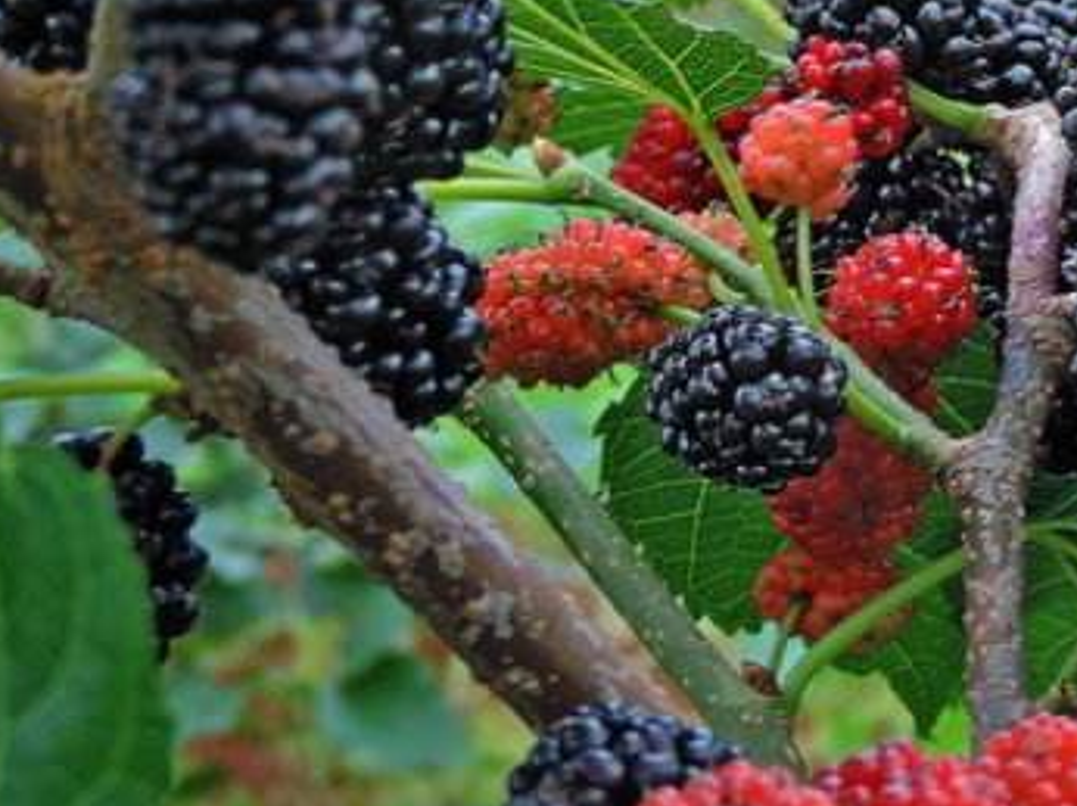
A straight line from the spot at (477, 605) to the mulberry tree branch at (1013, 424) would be five centimetres long.
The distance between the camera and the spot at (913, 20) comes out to thirty-six centimetres.
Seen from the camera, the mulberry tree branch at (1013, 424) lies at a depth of thirty-four centimetres.
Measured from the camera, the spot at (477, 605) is thirty centimetres away.
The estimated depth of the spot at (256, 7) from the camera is twenty-six centimetres.
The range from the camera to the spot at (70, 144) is twenty-eight centimetres.
